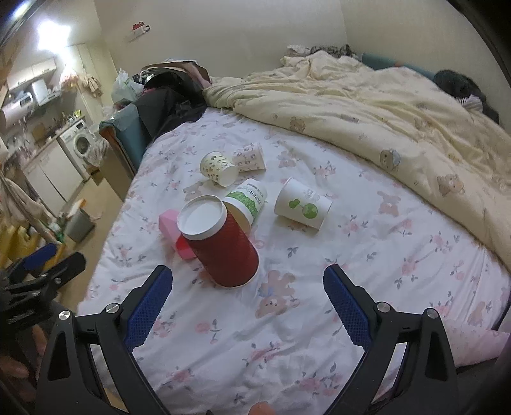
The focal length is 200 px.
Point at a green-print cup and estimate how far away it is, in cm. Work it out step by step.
Pixel: (299, 202)
Opposite edges: (279, 193), (325, 216)
Span in the image = √((325 - 279)² + (216 - 193)²) = 51 px
Actual span ≈ 8.0 cm
Depth = focal length · actual span / span in the image = 200 · 8.0 / 51 = 31.4 cm
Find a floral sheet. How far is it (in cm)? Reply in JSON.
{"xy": [222, 350], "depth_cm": 20.2}
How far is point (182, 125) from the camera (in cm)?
77.2
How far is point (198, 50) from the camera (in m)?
1.144
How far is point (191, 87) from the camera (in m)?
1.021
